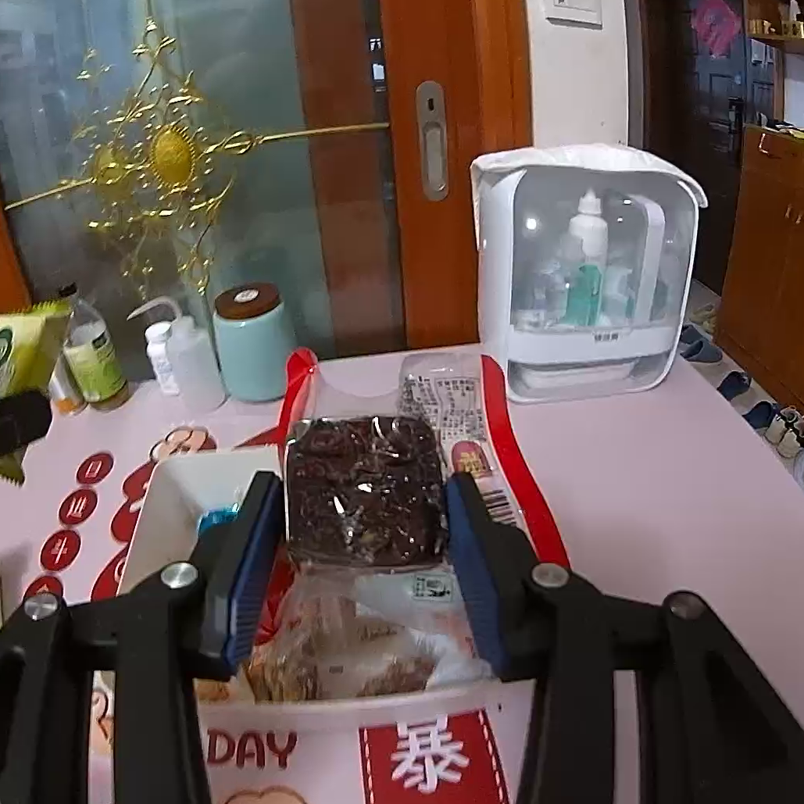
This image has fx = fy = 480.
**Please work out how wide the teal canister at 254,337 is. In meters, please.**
0.100

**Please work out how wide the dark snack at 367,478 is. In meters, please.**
0.038

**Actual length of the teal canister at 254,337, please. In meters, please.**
0.156

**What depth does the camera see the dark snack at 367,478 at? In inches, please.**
4.4

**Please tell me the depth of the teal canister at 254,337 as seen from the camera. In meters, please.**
0.583

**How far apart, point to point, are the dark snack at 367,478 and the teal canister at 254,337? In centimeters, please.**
49.4

